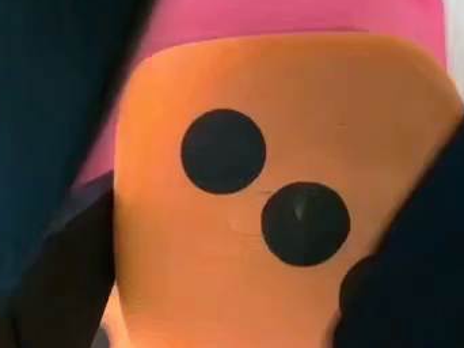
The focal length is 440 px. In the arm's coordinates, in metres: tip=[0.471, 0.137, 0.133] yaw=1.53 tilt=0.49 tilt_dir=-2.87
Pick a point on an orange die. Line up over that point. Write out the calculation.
Orange die: pixel (285, 128)
Where the gripper would land: (283, 186)
Gap right in the picture ≈ 0.002 m
Gap up in the picture ≈ 0.013 m
Picture right, in the arm's axes = (cos(yaw), sin(yaw)) = (cos(1.53), sin(1.53)) = (0.041, 0.999)
Picture up, in the arm's axes = (-sin(yaw), cos(yaw)) = (-0.999, 0.041)
Move = gap right × picture right + gap up × picture up = 0.002 × (0.041, 0.999) + 0.013 × (-0.999, 0.041) = (-0.013, 0.003) m
New position = tip + move = (0.471, 0.137) + (-0.013, 0.003) = (0.458, 0.140) m
Distance to move = √((-0.013)² + 0.003²) = 0.013 m
Lined up before moving (within 0.02 m)? 0.013 < 0.02, so yes
